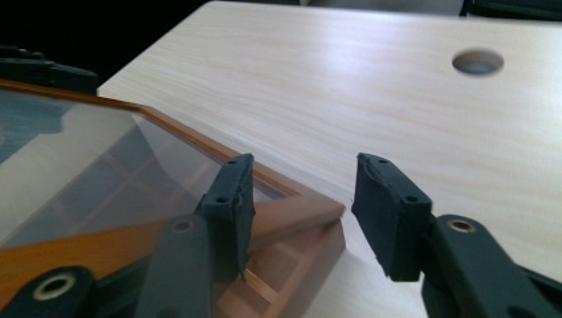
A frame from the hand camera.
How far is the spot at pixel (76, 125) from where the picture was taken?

229 mm.

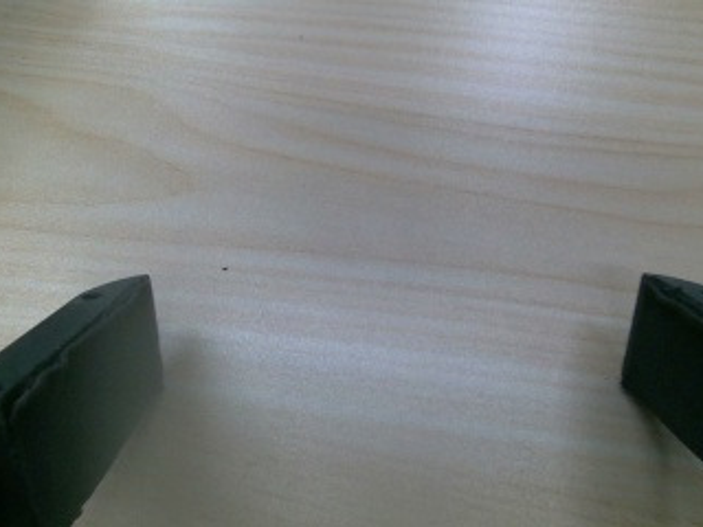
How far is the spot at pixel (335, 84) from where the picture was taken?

133 mm.

